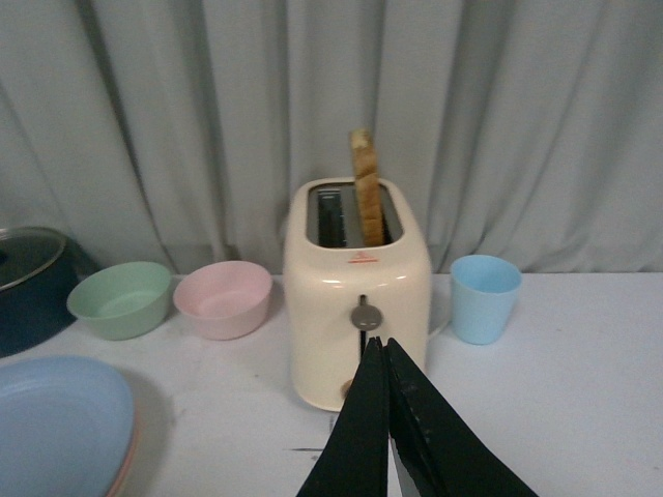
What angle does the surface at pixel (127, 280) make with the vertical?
approx. 22 degrees
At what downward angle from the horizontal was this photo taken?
approx. 31 degrees
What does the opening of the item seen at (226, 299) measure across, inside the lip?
approx. 0.111 meters
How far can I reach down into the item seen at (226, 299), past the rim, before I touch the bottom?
approx. 0.043 meters
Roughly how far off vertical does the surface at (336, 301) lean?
approx. 14 degrees
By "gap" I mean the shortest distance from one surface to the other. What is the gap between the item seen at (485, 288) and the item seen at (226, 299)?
approx. 0.210 meters
